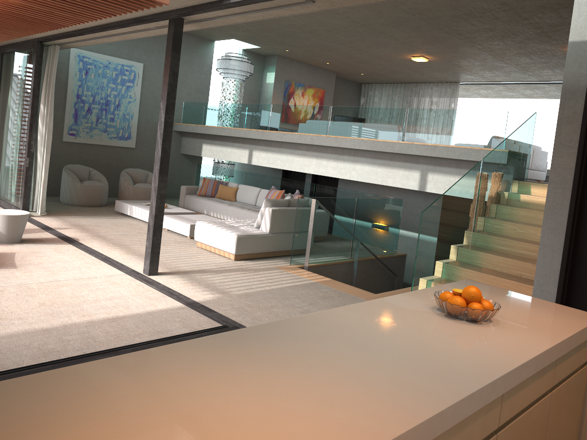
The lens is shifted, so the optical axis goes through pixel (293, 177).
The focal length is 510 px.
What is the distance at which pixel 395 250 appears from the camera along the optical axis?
9056mm

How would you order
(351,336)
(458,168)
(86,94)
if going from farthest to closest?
1. (86,94)
2. (458,168)
3. (351,336)

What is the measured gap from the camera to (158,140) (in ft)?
18.9

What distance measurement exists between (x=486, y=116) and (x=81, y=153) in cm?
866

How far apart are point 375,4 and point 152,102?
631 cm

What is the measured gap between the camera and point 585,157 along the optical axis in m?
4.09

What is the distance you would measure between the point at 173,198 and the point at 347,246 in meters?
6.64

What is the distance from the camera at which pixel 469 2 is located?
26.7ft

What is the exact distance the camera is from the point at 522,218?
6542mm

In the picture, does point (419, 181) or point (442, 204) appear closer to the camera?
point (442, 204)

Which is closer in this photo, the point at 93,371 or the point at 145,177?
the point at 93,371

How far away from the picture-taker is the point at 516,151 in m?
7.01

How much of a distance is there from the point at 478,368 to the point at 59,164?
11.0 meters

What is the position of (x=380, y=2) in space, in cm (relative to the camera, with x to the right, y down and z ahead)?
(74, -149, 430)

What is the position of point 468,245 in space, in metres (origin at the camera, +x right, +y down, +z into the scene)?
(2.17, 0.85, 6.30)

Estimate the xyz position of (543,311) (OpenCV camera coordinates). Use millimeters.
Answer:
(1361, 732, 2756)

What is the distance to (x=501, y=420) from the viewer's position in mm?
1917

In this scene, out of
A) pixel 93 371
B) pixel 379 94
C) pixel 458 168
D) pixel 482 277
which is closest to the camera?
pixel 93 371

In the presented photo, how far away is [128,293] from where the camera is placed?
203 inches

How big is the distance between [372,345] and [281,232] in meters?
5.63

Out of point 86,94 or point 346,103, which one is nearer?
point 86,94

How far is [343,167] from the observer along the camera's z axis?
9.45m

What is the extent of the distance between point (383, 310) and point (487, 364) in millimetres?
618
